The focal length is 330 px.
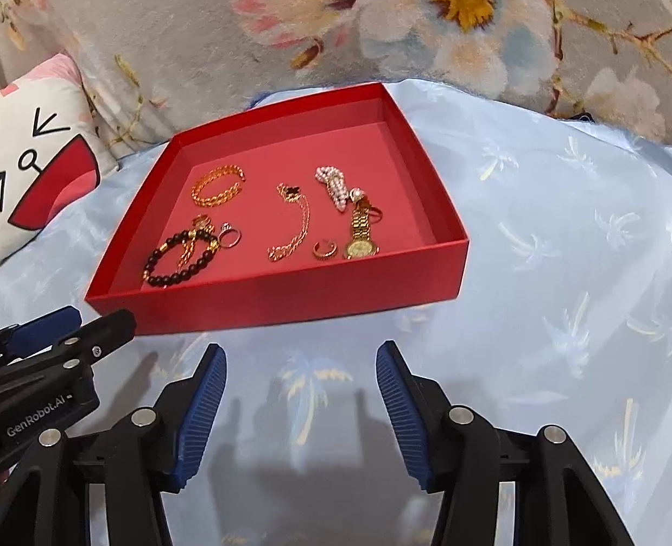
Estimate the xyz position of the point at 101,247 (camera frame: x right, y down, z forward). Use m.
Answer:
(-0.264, -0.028, 0.313)

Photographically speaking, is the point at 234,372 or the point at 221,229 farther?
the point at 221,229

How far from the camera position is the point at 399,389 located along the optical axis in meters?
0.10

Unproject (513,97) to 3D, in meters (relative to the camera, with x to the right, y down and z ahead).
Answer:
(0.215, -0.202, 0.316)

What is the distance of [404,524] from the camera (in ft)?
0.38

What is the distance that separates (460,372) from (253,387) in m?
0.12

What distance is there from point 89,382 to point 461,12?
407 mm

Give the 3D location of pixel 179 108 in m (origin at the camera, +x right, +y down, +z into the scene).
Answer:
(-0.236, -0.256, 0.435)

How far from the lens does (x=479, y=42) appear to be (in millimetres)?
273

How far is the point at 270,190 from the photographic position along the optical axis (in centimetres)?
30.4

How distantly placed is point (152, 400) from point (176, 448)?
0.458ft

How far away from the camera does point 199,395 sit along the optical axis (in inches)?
3.33

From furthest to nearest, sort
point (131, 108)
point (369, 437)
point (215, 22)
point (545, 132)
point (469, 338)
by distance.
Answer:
1. point (131, 108)
2. point (215, 22)
3. point (545, 132)
4. point (469, 338)
5. point (369, 437)

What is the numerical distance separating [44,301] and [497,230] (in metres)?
0.44

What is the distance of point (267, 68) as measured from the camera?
1.222 ft

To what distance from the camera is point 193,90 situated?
0.41 m

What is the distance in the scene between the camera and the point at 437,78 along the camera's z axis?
0.33m

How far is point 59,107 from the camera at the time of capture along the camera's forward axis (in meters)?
0.38

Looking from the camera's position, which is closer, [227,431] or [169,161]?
[227,431]

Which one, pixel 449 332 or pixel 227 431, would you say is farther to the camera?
pixel 449 332

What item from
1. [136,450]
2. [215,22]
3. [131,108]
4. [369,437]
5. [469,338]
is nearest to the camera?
[136,450]

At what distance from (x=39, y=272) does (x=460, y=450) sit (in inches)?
18.88

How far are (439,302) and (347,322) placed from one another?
5.8cm
